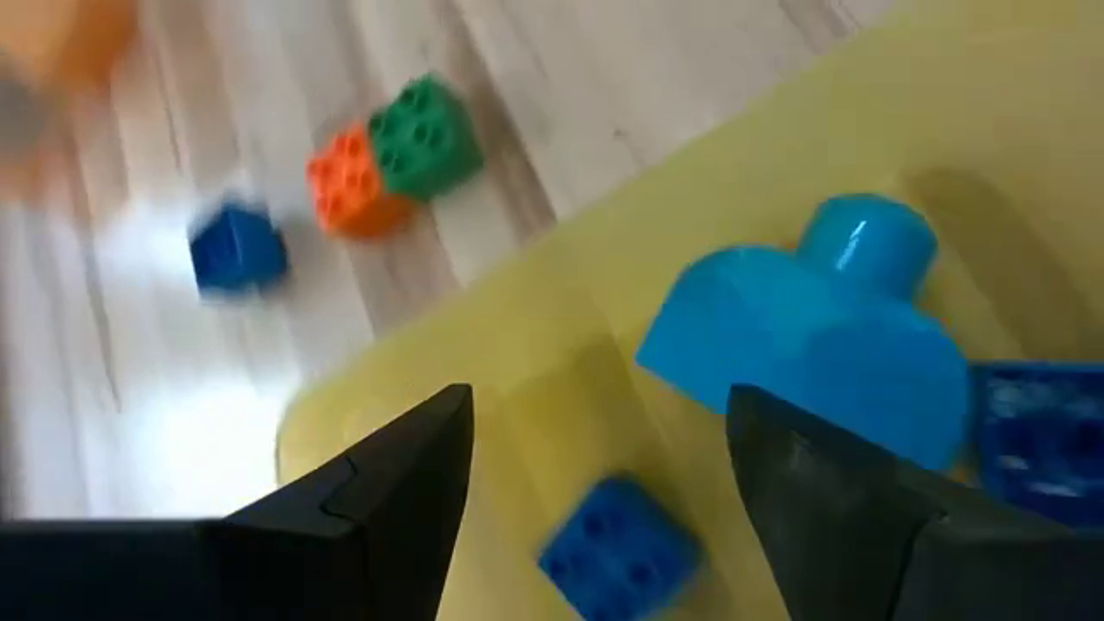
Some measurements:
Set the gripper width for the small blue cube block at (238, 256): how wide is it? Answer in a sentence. Edge to edge, the small blue cube block at (238, 256) spans 3.8 cm.
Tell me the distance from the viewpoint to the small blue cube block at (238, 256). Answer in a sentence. From the viewpoint of this photo, the small blue cube block at (238, 256) is 23.2 cm away.
